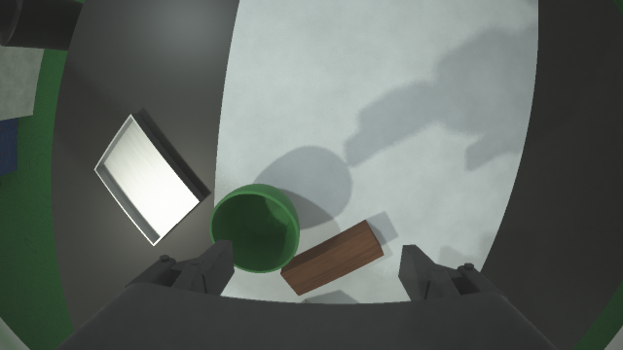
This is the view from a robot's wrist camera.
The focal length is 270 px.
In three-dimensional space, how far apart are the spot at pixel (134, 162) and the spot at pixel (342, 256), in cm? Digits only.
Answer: 20.1
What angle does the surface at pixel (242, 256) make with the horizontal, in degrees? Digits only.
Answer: 84
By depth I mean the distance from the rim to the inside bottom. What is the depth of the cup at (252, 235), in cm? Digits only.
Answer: 4.0
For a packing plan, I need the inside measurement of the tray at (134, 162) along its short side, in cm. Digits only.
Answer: 7.4
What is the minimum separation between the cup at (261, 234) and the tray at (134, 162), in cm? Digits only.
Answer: 2.9
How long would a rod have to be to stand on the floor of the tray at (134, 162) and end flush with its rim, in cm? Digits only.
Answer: 0.9
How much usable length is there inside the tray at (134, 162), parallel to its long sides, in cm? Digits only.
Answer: 9.5
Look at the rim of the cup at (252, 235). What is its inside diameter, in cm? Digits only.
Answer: 5.9
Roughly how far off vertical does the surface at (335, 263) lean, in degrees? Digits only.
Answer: 90
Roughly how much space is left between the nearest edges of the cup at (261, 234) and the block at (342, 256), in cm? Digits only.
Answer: 2.2
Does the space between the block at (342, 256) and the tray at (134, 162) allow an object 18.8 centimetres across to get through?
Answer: No
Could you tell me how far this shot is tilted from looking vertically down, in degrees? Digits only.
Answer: 15
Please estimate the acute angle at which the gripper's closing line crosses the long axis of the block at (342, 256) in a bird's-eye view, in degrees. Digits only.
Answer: 33
